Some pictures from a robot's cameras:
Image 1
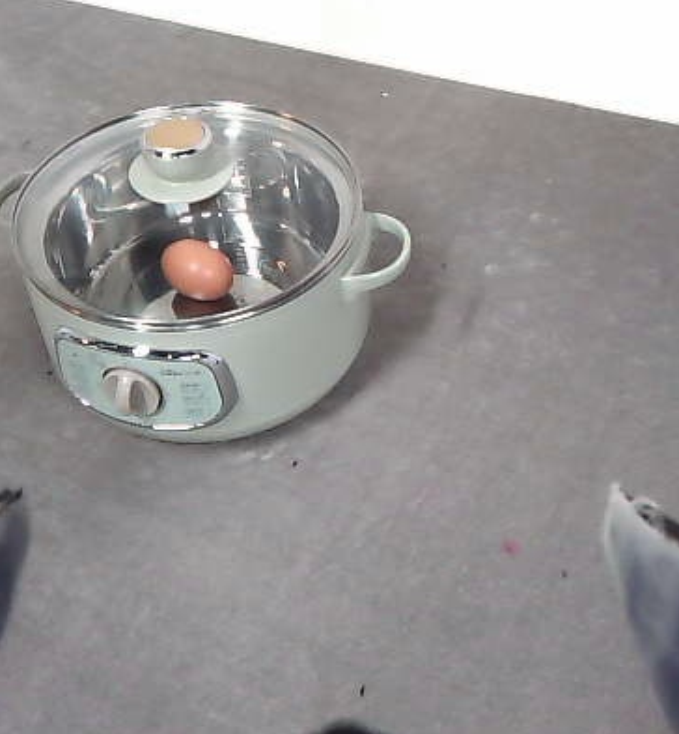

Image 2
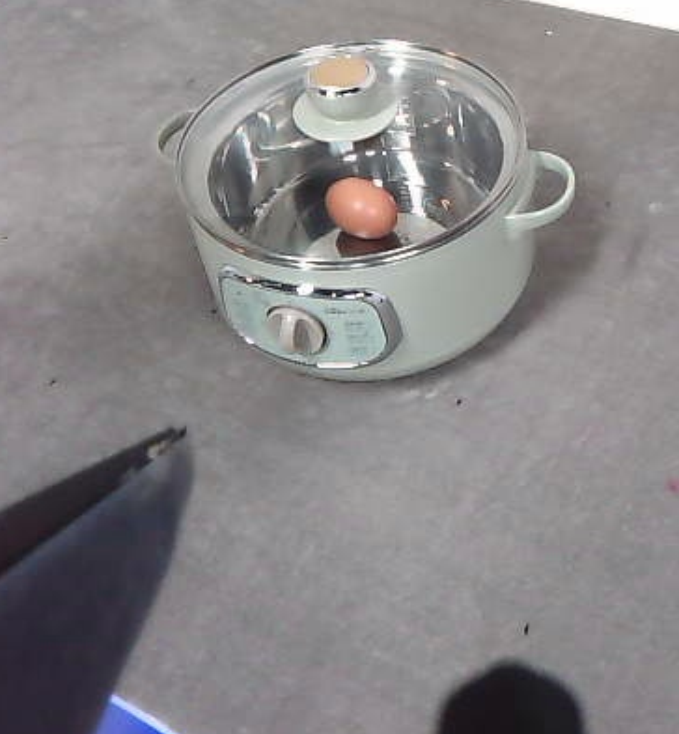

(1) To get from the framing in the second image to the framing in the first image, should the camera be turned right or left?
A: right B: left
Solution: A
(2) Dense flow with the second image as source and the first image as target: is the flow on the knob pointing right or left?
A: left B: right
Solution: A
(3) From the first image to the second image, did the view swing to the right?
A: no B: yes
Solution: A
